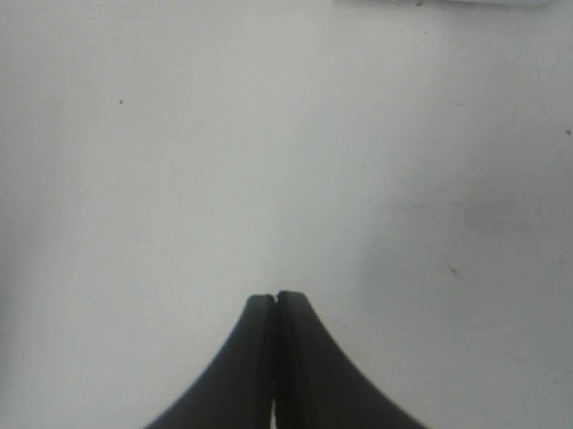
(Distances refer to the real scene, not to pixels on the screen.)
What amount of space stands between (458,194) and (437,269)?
34 millimetres

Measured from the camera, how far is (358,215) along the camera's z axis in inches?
9.12

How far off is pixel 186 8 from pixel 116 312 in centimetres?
15.3

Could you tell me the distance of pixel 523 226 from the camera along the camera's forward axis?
223mm

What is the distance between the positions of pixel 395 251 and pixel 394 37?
0.322ft

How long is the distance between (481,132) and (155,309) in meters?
0.171

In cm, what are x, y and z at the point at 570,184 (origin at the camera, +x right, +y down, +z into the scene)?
(12.1, -1.3, 22.1)

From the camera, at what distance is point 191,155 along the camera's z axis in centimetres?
24.3

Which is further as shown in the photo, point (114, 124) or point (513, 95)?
point (114, 124)

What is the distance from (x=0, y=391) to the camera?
9.88 inches

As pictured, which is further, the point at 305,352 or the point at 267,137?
the point at 267,137

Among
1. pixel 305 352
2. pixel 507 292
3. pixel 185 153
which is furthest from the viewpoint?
pixel 185 153

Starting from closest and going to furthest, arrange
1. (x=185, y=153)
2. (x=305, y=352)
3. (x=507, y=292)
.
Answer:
(x=305, y=352) → (x=507, y=292) → (x=185, y=153)

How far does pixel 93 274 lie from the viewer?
0.247 meters

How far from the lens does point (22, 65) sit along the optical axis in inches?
10.12

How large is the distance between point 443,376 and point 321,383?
0.164m

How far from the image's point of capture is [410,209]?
229mm

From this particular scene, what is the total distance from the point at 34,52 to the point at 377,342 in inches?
8.77

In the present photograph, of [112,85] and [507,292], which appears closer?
[507,292]

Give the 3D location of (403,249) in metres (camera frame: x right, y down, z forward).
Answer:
(0.052, 0.016, 0.229)

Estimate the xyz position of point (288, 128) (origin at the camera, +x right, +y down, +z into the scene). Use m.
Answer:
(0.001, -0.041, 0.237)

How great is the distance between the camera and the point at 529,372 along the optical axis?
0.221m

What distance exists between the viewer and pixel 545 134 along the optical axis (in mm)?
223
